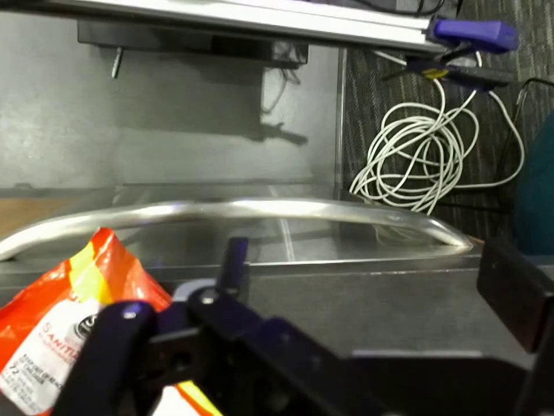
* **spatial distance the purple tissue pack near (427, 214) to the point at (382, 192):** not in view
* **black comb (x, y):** can't see any black comb
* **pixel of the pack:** (56, 336)
